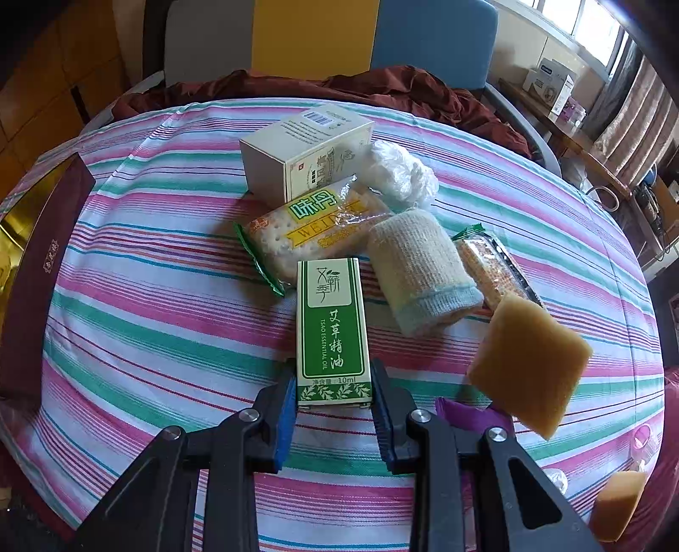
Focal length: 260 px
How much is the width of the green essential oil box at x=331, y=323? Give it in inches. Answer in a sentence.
The width of the green essential oil box at x=331, y=323 is 1.2 inches.

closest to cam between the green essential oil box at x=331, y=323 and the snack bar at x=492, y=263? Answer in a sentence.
Weighing the green essential oil box at x=331, y=323 against the snack bar at x=492, y=263 for camera distance, the nearer is the green essential oil box.

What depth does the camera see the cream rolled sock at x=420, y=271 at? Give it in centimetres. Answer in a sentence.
The distance between the lens and the cream rolled sock at x=420, y=271 is 12.7 centimetres.

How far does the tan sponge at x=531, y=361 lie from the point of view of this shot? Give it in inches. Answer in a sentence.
From where the picture was taken, the tan sponge at x=531, y=361 is about 3.6 inches away.

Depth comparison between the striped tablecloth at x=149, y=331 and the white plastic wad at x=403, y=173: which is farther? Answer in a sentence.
Checking the striped tablecloth at x=149, y=331 against the white plastic wad at x=403, y=173, the farther from the camera turns out to be the white plastic wad.

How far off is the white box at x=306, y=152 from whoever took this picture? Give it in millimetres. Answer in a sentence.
The white box at x=306, y=152 sits 146 millimetres from the camera.

